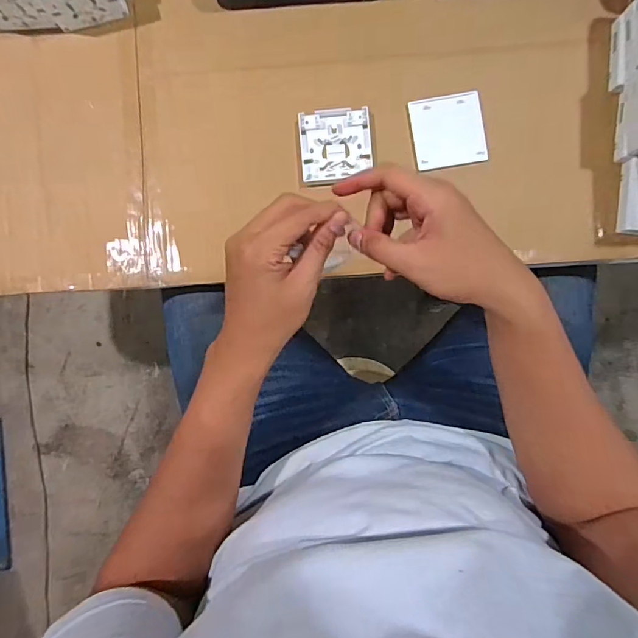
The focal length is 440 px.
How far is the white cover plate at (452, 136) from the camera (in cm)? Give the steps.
Edge pixels: (411, 137), (484, 125)
Physical span ≈ 9.2 cm
Span in the image = √((484 − 411)² + (137 − 125)²) = 74 px
Distance = focal length × physical span / span in the image = 440 × 9.2 / 74 = 54.7 cm
